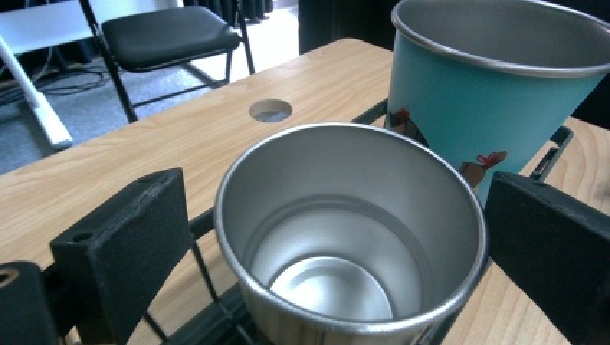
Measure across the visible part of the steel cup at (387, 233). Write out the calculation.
Real span ≈ 6.8 cm
Endpoints: (216, 233), (485, 233)
Span in the image = 485 - 216 = 269 px
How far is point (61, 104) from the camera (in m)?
1.458
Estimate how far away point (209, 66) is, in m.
1.719
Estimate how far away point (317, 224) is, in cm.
14.0
